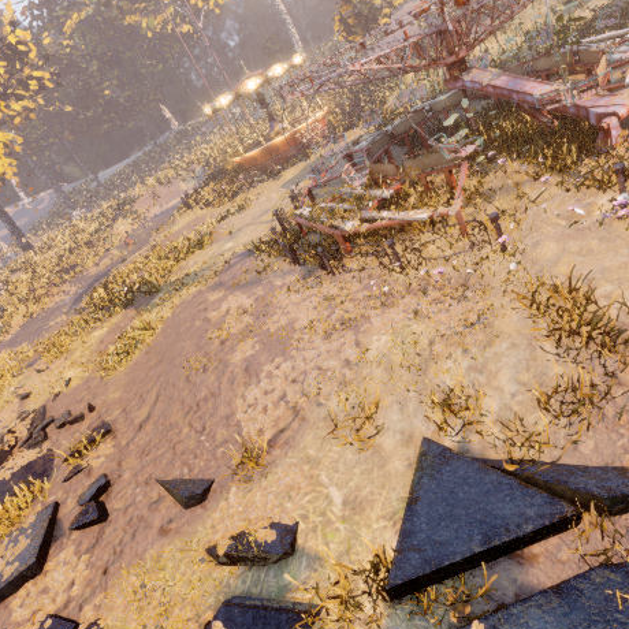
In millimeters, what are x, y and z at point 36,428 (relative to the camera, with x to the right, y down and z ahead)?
(-7371, 3030, 12040)

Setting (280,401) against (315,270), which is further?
(315,270)

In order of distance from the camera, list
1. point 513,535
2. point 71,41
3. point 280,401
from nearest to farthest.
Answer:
point 513,535, point 280,401, point 71,41

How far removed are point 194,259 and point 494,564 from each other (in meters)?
16.4

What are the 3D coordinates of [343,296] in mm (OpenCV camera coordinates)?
(628, -387, 9070)

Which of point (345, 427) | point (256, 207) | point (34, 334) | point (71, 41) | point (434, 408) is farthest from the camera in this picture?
point (71, 41)

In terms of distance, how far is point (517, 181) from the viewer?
384 inches

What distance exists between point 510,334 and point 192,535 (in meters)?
5.29

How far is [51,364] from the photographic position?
15.6 metres

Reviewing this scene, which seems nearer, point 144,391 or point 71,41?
point 144,391

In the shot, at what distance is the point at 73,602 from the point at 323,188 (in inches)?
621

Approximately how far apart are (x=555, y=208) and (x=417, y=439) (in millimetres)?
5366

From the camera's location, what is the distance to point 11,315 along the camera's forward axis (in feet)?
95.2

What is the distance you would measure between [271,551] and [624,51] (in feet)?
47.9

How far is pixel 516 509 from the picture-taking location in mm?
4145

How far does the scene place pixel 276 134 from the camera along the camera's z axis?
29.3 meters

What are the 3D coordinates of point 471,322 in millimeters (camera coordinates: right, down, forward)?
(2329, 110, 6383)

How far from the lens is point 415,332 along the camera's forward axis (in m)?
6.94

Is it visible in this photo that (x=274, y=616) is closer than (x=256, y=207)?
Yes

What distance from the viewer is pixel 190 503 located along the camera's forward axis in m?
6.77

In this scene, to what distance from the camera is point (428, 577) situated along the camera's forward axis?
12.7 feet

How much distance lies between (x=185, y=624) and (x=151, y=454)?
3833mm

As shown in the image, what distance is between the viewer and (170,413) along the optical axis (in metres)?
9.37
